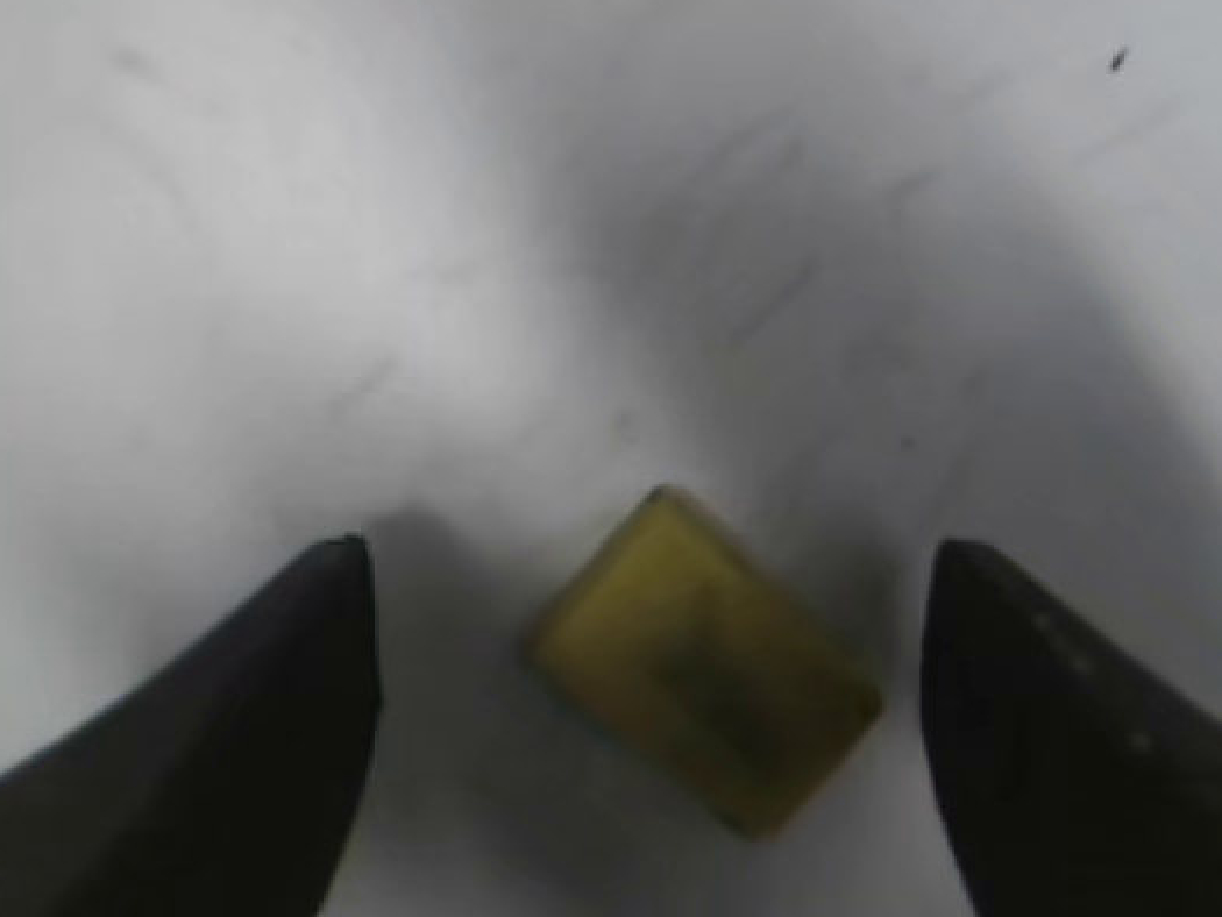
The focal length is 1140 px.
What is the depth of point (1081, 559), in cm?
13.0
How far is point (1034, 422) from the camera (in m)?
0.128
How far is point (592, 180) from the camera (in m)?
0.124
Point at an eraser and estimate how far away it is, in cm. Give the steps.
Pixel: (704, 662)
Opposite edges: (587, 563), (826, 781)
Span in the image = √((826 − 587)² + (781 − 563)²) = 323 px
Actual span ≈ 3.4 cm
Depth = focal length × actual span ÷ span in the image = 1140 × 3.4 ÷ 323 = 12.0 cm
